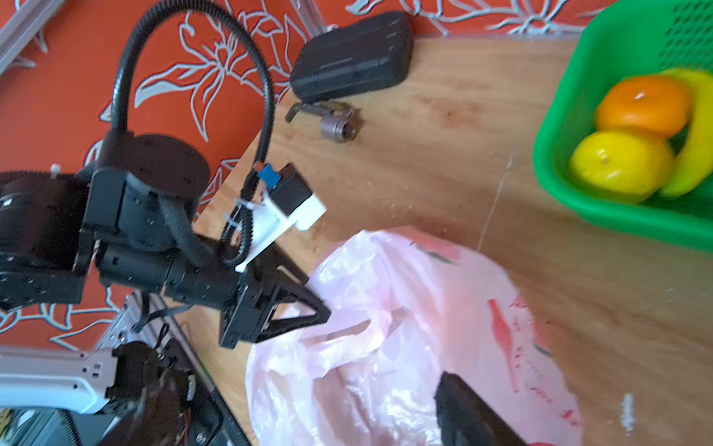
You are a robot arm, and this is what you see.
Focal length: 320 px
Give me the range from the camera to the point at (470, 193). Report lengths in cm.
48.4
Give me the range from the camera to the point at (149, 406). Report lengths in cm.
7.6
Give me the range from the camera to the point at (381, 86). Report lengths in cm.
64.1
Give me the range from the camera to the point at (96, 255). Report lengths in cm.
22.1
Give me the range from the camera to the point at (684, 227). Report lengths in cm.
29.3
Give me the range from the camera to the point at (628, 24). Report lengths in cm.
40.5
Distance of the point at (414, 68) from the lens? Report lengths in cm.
64.4
